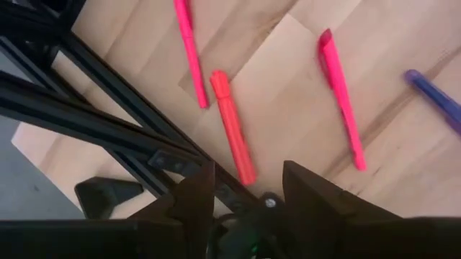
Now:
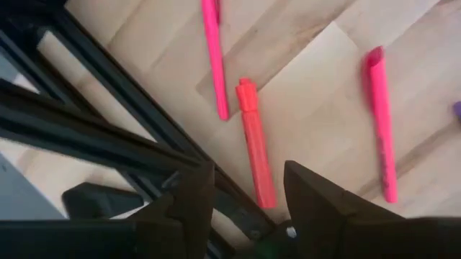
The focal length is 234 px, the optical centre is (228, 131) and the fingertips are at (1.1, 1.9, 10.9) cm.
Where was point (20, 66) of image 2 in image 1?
[37, 80]
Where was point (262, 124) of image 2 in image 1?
[236, 108]
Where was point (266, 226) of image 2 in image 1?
[247, 199]
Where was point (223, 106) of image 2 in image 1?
[202, 95]
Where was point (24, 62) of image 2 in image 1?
[41, 78]
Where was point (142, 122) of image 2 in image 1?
[134, 116]
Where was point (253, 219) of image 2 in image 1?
[234, 194]
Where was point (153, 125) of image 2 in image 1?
[142, 117]
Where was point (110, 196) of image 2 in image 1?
[115, 187]
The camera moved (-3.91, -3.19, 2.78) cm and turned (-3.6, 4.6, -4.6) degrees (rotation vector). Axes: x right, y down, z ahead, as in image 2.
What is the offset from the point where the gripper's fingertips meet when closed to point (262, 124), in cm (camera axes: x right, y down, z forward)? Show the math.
Same point in image 1: (236, 108)
Lens distortion: small
With the camera's turn undone = (236, 108) rotated by (3.6, -4.6, 4.6) degrees = (220, 93)
Disparity in x = 220 - 262 = -42 px
Pixels from centre = 220 - 228 = -8 px
Depth = (focal length · move right - pixels from centre · move ahead) / disparity = (234 · (-3.91) - (-8) · 2.78) / (-42) = (-914.94 - (-22.24)) / (-42) = -892.7 / (-42) = 21.3 cm
Right of the camera = (x - centre x) · depth / focal length = (262 - 228) · 21.3 / 234 = 3.1 cm
Down from the camera = (y - centre y) · depth / focal length = (124 - 131) · 21.3 / 234 = -0.6 cm
Offset = (right, down, depth) - fingertips = (3.1, -0.6, 21.3) - (1.1, 1.9, 10.9) = (2.0, -2.5, 10.4) cm
Would the fingertips close on that exact spot? no
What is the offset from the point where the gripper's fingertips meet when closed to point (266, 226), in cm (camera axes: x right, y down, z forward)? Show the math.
Same point in image 1: (247, 199)
Lens distortion: small
With the camera's turn undone = (247, 199) rotated by (3.6, -4.6, 4.6) degrees = (223, 184)
Disparity in x = 223 - 266 = -43 px
Pixels from centre = 223 - 228 = -5 px
Depth = (focal length · move right - pixels from centre · move ahead) / disparity = (234 · (-3.91) - (-5) · 2.78) / (-43) = (-914.94 - (-13.9)) / (-43) = -901.04 / (-43) = 21.0 cm
Right of the camera = (x - centre x) · depth / focal length = (266 - 228) · 21.0 / 234 = 3.4 cm
Down from the camera = (y - centre y) · depth / focal length = (226 - 131) · 21.0 / 234 = 8.5 cm
Offset = (right, down, depth) - fingertips = (3.4, 8.5, 21.0) - (1.1, 1.9, 10.9) = (2.3, 6.6, 10.1) cm
Would the fingertips close on that exact spot? no
